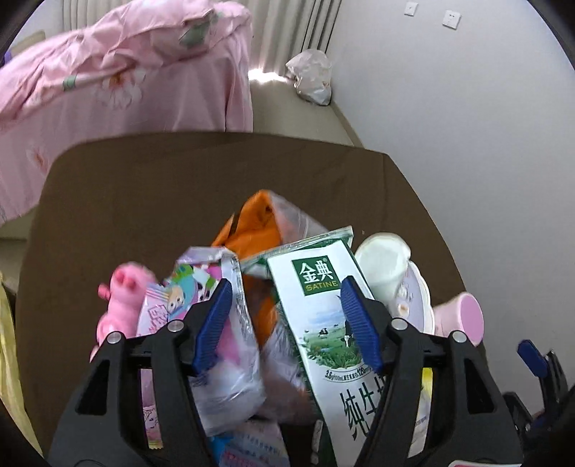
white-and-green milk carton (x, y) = (323, 323)
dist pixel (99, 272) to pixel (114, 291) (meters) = 0.05
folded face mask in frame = no
